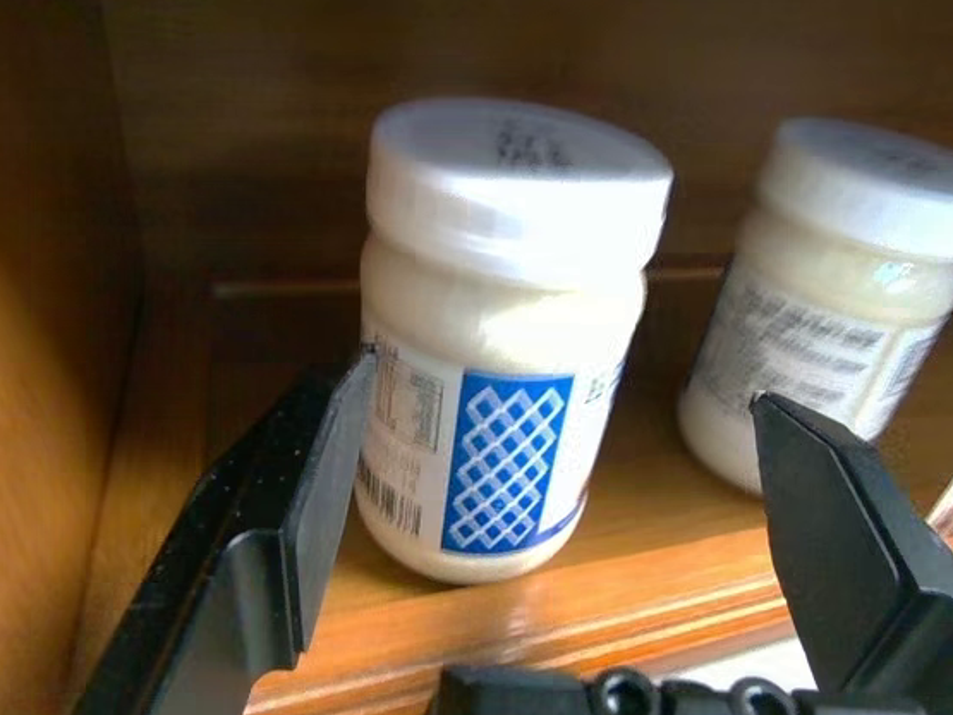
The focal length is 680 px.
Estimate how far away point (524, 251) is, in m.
0.119
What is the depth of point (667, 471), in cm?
20.6
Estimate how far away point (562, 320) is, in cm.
12.8
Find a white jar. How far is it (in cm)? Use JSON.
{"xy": [502, 346], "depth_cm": 12.7}
